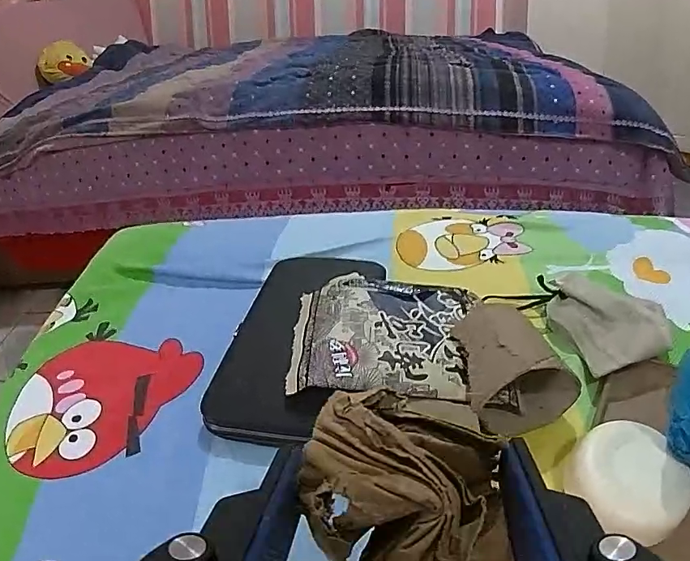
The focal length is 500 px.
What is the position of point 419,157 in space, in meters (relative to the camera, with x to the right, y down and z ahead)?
(0.153, -0.262, 1.034)

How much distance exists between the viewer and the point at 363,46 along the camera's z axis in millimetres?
1593

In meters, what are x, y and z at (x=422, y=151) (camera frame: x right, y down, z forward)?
(0.158, -0.275, 1.028)

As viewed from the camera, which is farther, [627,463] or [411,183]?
[411,183]

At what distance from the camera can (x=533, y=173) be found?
101.3cm

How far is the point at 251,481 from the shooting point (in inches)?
8.49

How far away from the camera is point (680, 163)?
3.032ft

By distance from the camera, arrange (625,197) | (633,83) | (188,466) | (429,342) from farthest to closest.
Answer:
(633,83)
(625,197)
(429,342)
(188,466)

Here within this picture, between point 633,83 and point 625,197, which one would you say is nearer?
point 625,197

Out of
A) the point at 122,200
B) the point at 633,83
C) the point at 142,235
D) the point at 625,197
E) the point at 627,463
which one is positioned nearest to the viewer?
the point at 627,463

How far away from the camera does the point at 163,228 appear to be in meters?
0.453

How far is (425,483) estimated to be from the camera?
0.105m

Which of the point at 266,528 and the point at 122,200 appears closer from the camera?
the point at 266,528

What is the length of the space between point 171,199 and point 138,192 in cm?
9.2

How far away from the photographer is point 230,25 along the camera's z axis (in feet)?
8.868

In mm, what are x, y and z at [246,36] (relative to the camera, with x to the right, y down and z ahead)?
(-621, -1476, 2735)

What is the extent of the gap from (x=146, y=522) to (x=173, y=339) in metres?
0.136

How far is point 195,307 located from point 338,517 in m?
0.262

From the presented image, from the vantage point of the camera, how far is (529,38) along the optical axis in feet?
6.763

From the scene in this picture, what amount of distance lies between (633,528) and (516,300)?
18.5cm

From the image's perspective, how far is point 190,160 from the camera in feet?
3.565

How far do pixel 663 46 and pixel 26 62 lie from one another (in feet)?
9.674

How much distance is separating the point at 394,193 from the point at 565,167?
0.379m
